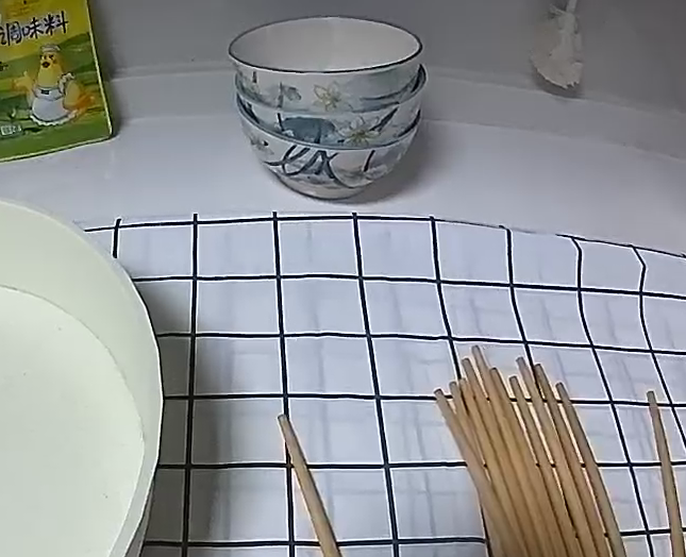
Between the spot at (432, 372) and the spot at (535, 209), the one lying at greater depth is the spot at (535, 209).
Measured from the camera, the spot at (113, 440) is 26.6 centimetres away.
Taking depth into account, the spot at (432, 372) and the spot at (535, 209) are 18.8 centimetres apart.
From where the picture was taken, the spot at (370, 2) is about 46.6 centimetres away.
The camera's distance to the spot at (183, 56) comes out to 47.4 centimetres.
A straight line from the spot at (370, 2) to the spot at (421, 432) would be 32.1 centimetres long.
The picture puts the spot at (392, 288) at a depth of 37.9 centimetres.
